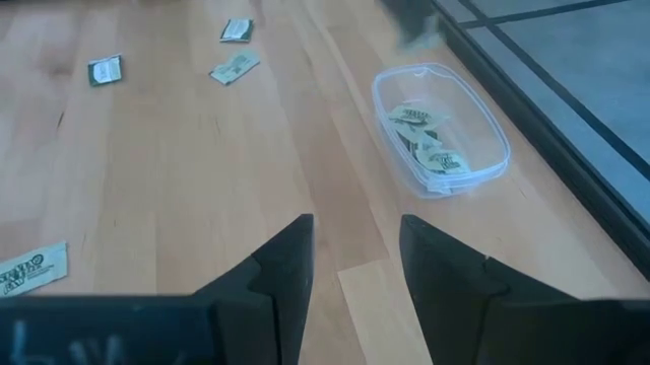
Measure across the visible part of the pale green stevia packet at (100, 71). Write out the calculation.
Actual span: about 3.7 cm
Edges: (88, 74), (120, 67)
Apparent span = sqrt((120 - 88)^2 + (74 - 67)^2) = 33 px
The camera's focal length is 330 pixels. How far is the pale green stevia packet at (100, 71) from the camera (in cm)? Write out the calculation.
Depth = focal length * actual span / apparent span = 330 * 3.7 / 33 = 37.0 cm
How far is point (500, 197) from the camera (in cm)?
30.4
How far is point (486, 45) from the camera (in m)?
2.04
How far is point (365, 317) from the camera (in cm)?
24.1
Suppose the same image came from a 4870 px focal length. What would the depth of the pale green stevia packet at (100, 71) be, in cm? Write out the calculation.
Depth = focal length * actual span / apparent span = 4870 * 3.7 / 33 = 546.0 cm
